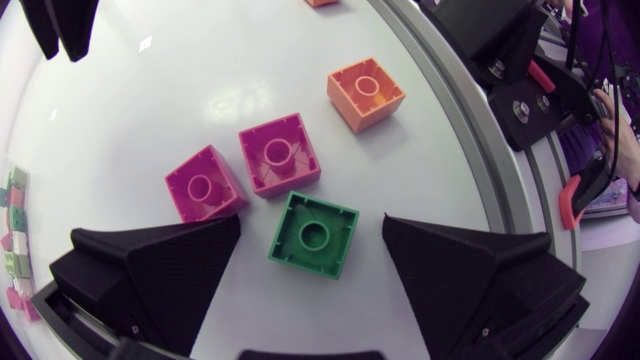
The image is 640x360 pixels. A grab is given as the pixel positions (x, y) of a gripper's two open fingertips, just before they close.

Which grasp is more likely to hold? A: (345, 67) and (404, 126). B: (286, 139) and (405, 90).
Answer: A

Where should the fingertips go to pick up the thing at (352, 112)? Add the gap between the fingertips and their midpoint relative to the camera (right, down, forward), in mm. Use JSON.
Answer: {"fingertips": [[315, 63], [407, 152]], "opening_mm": 81, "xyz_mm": [29, -36, 130]}

